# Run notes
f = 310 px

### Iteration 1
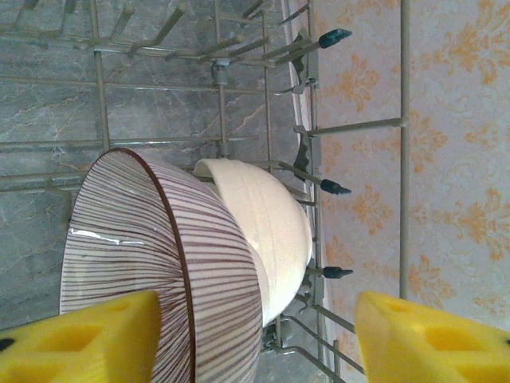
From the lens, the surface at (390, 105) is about 12.2 inches away.
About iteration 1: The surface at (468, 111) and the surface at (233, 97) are 8.0 inches apart.

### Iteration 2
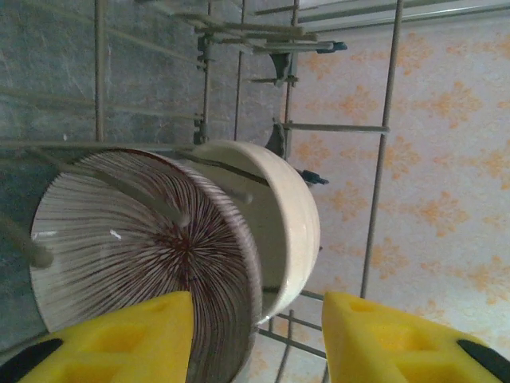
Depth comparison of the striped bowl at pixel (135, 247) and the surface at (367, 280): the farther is the surface at (367, 280).

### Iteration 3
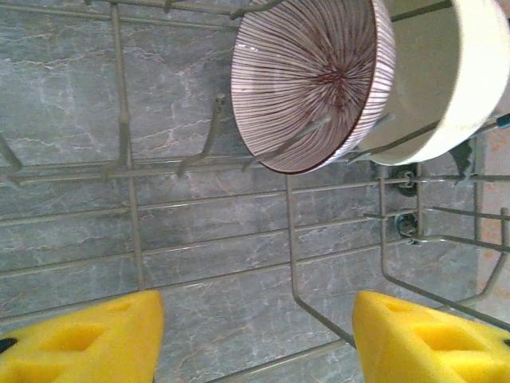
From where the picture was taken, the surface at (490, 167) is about 16.6 inches away.
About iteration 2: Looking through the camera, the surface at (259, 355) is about 20.4 inches away.
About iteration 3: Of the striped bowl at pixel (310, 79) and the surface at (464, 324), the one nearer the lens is the surface at (464, 324).
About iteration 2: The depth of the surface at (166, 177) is 5.9 inches.
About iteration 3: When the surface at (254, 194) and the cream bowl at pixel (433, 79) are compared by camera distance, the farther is the surface at (254, 194).
